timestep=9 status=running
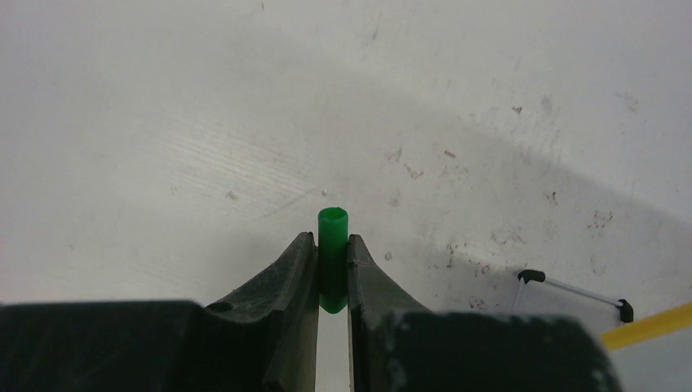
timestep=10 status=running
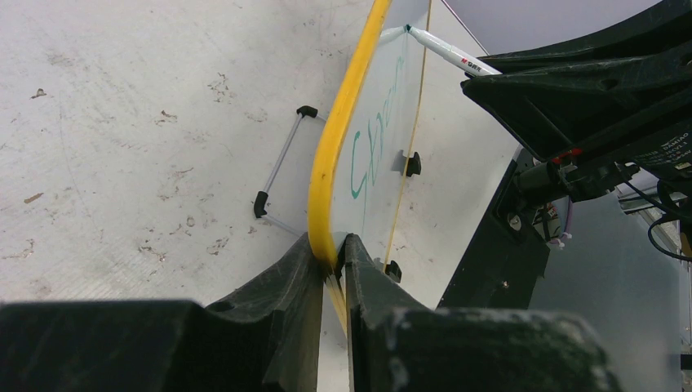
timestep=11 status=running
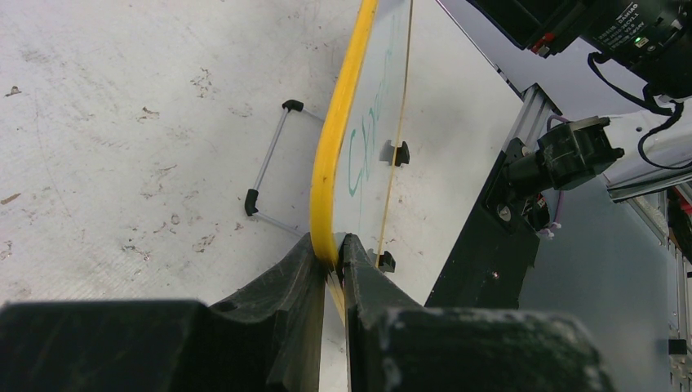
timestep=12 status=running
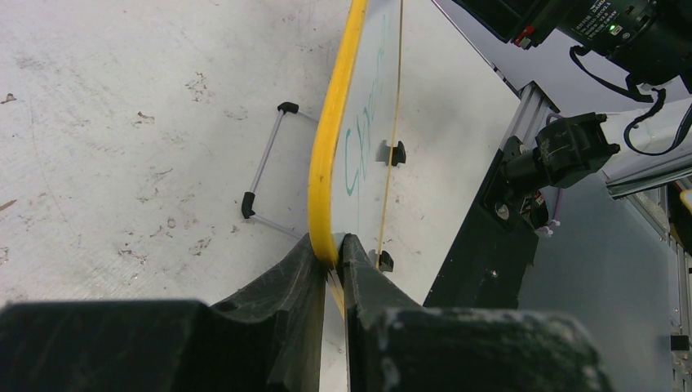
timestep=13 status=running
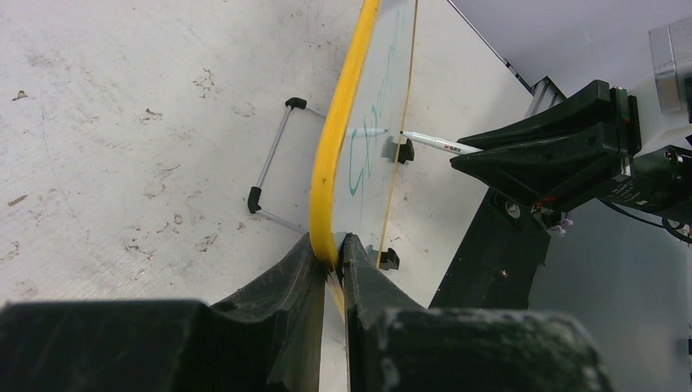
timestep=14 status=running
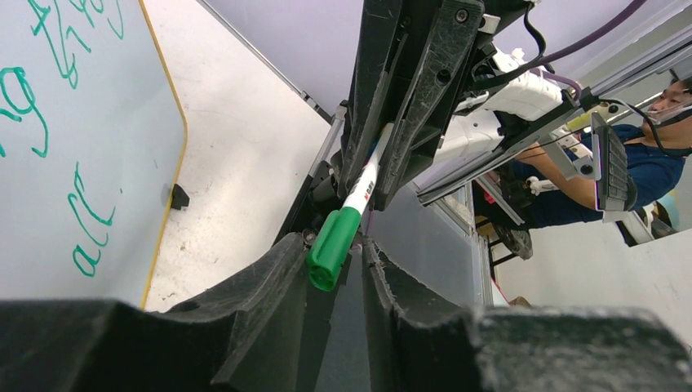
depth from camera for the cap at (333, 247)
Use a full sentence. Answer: The distance from the camera to the cap at (333, 247) is 13.8 cm.
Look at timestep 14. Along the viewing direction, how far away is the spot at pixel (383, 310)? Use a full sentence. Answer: Relative to the camera, the spot at pixel (383, 310) sits at a depth of 7.2 cm.
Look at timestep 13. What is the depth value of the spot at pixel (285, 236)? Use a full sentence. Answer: The spot at pixel (285, 236) has a depth from the camera of 35.7 cm.
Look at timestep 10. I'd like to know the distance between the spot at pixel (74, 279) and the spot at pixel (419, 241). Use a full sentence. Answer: The direct distance between the spot at pixel (74, 279) and the spot at pixel (419, 241) works out to 34.9 cm.
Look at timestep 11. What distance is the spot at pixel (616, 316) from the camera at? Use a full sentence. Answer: From where the picture was taken, the spot at pixel (616, 316) is about 62.0 cm away.
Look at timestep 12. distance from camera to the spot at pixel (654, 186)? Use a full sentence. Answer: The z-distance from the camera to the spot at pixel (654, 186) is 72.3 cm.
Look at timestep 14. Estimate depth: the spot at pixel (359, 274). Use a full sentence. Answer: The camera is separated from the spot at pixel (359, 274) by 60.1 cm.
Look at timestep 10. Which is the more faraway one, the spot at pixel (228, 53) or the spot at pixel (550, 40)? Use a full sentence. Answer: Measured from the camera, the farther of the spot at pixel (228, 53) and the spot at pixel (550, 40) is the spot at pixel (550, 40).
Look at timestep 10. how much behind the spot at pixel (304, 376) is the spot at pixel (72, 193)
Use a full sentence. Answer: The depth gap between the spot at pixel (304, 376) and the farther spot at pixel (72, 193) is 18.3 cm.
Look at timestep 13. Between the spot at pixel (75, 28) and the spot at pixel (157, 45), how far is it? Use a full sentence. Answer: The spot at pixel (157, 45) and the spot at pixel (75, 28) sit about 7.0 cm from each other.
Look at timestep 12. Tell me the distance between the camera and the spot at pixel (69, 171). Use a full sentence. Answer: Judging by eye, the spot at pixel (69, 171) is 28.9 cm from the camera.
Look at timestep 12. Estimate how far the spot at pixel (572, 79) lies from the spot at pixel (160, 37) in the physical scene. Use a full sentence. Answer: Going straight from the spot at pixel (160, 37) to the spot at pixel (572, 79) covers 74.9 cm.
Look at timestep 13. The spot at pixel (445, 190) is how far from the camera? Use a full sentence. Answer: The estimated depth of the spot at pixel (445, 190) from the camera is 48.6 cm.
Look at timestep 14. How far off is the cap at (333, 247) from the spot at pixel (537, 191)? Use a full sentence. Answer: The distance from the spot at pixel (537, 191) to the cap at (333, 247) is 149.1 cm.
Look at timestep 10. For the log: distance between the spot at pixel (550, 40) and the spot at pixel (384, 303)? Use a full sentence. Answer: Taking depth into account, the spot at pixel (550, 40) and the spot at pixel (384, 303) are 79.9 cm apart.
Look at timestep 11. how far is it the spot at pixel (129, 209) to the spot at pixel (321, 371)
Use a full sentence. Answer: The direct distance between the spot at pixel (129, 209) and the spot at pixel (321, 371) works out to 22.5 cm.
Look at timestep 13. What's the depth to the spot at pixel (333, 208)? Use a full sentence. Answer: Seen from the camera, the spot at pixel (333, 208) lies at a depth of 10.7 cm.
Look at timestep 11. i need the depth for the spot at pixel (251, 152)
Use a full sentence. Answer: The depth at the spot at pixel (251, 152) is 37.2 cm.
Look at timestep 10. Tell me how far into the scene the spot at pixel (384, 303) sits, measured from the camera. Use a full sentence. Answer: Relative to the camera, the spot at pixel (384, 303) sits at a depth of 7.8 cm.
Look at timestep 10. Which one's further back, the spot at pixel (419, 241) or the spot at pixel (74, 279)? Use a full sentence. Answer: Of the pair the spot at pixel (419, 241) and the spot at pixel (74, 279), the one farther out is the spot at pixel (419, 241).
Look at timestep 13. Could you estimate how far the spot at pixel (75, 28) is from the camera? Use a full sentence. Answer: Relative to the camera, the spot at pixel (75, 28) sits at a depth of 33.2 cm.
